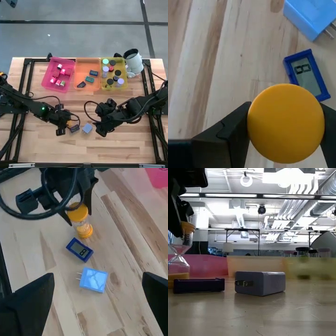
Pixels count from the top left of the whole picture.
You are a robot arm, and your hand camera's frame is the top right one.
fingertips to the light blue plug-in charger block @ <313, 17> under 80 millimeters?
Nope
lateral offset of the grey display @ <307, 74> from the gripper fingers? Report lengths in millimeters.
36 right
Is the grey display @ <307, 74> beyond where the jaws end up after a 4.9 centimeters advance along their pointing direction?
Yep
